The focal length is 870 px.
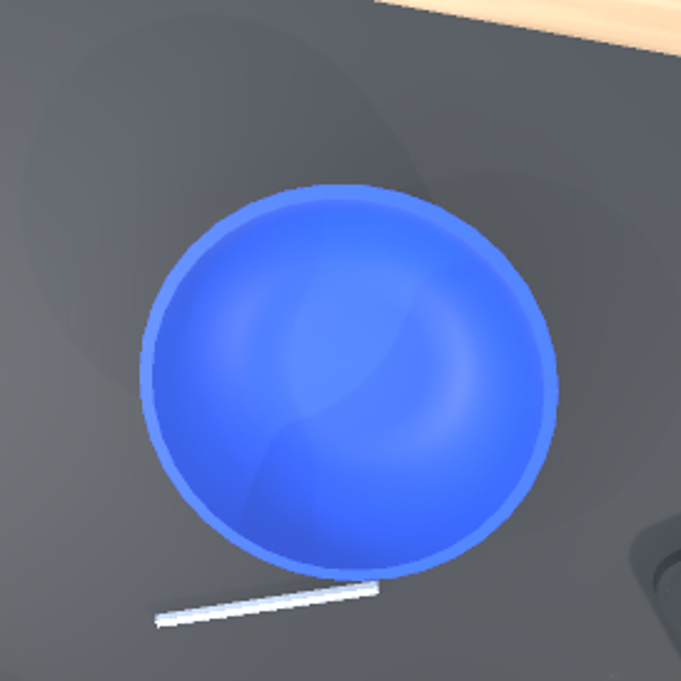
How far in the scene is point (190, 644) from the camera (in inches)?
10.30

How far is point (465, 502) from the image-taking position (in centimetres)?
21.5

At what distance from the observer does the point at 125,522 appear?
0.826ft

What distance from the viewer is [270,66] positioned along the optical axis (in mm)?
211

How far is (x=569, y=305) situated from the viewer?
0.219 metres

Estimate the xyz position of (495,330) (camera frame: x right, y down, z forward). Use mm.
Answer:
(37, -2, 210)

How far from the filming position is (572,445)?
0.229 m

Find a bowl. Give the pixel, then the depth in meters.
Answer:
(347, 382), 0.227 meters

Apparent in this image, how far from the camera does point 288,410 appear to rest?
23.1cm

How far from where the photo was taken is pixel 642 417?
0.224 meters

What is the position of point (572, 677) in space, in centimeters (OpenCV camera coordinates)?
(6.8, 9.9, 24.9)
